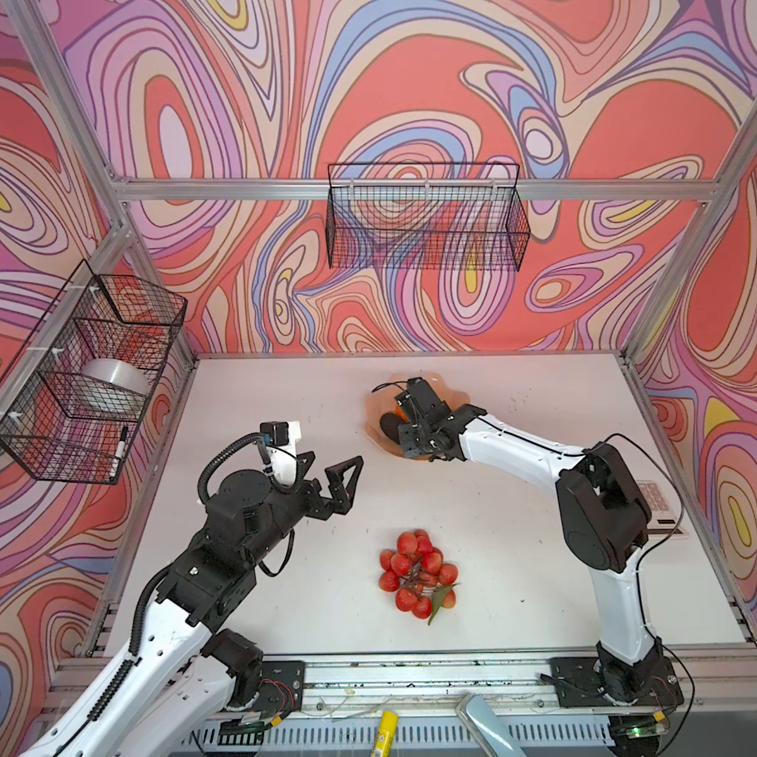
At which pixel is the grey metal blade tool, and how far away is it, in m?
(475, 710), 0.683 m
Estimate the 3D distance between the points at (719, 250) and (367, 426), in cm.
82.8
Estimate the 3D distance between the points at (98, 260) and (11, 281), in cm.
20.4
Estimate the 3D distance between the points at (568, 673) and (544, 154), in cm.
94.0
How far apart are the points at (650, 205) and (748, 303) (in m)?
0.28
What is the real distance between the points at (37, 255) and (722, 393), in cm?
126.7
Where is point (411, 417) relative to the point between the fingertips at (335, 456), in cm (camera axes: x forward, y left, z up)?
6.7, -12.0, 5.8
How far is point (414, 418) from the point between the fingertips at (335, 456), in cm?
15.1
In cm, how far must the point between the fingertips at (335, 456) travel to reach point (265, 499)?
19.9
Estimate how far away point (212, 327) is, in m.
1.21
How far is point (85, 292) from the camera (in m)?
0.80
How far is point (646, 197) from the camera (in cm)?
97.6
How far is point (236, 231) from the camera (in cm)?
101.3
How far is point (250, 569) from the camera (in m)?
0.54
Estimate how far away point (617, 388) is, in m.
1.18
